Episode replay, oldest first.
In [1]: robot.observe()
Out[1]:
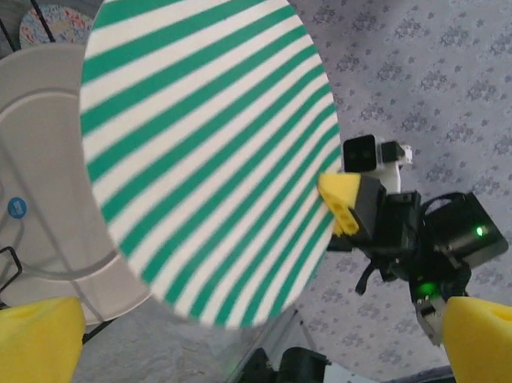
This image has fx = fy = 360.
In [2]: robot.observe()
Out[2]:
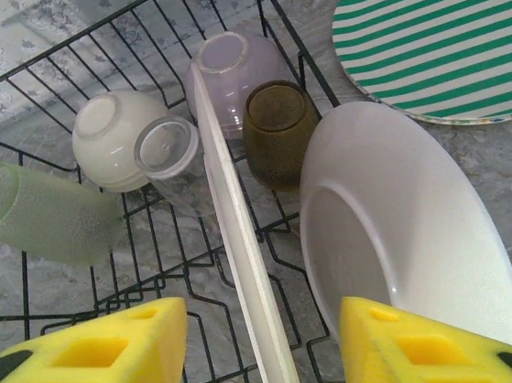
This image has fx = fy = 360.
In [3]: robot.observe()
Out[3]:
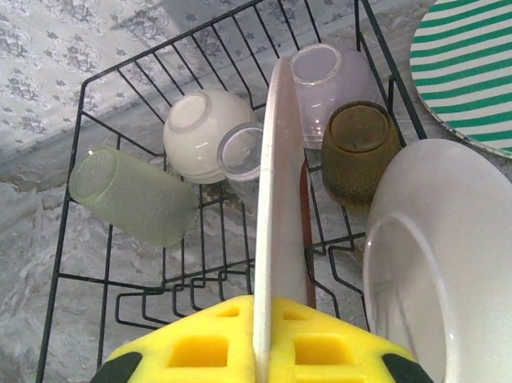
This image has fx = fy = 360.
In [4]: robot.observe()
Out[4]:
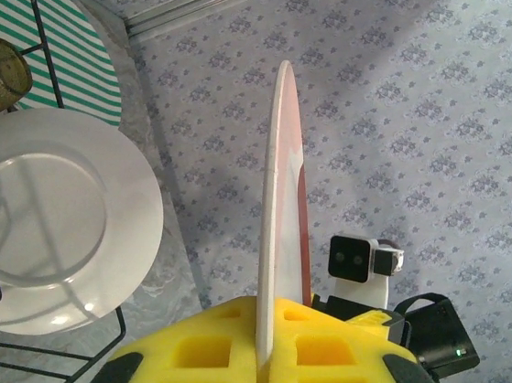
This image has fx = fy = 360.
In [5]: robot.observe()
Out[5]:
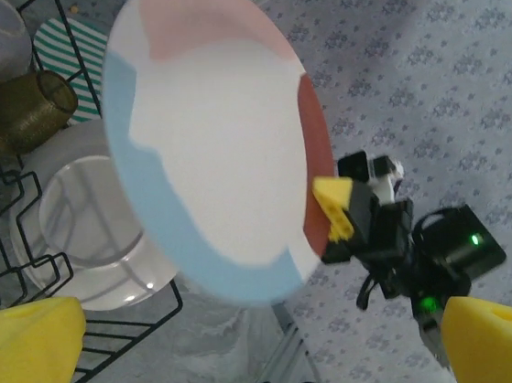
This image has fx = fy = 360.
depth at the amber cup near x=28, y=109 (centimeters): 35.1
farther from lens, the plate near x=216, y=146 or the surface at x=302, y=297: surface at x=302, y=297
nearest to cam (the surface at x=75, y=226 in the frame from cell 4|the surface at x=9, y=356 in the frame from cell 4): surface at x=75, y=226 in the frame from cell 4
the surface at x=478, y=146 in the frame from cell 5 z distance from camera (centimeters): 68.5
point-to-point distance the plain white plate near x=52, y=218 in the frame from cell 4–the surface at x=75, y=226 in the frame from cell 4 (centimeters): 2.0
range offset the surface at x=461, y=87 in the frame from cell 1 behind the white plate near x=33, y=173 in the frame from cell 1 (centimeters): 36.6
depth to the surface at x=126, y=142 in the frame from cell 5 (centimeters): 19.4
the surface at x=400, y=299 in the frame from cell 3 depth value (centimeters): 21.4
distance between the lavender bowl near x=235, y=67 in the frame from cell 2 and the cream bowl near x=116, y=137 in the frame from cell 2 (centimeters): 13.3
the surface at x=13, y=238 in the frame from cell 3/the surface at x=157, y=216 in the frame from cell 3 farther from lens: surface at x=13, y=238 in the frame from cell 3
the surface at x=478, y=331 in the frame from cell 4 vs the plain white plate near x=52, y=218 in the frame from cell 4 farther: surface at x=478, y=331 in the frame from cell 4
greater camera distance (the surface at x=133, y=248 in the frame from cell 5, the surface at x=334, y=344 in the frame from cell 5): surface at x=334, y=344 in the frame from cell 5
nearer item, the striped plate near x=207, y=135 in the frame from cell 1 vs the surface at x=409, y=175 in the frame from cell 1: striped plate near x=207, y=135 in the frame from cell 1
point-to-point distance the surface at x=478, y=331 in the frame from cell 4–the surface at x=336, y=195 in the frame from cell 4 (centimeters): 40.2
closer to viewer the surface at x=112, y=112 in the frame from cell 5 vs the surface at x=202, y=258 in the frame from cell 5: surface at x=112, y=112 in the frame from cell 5
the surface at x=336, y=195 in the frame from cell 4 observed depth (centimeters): 77.0
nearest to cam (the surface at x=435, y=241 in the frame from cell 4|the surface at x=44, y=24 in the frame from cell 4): surface at x=44, y=24 in the frame from cell 4
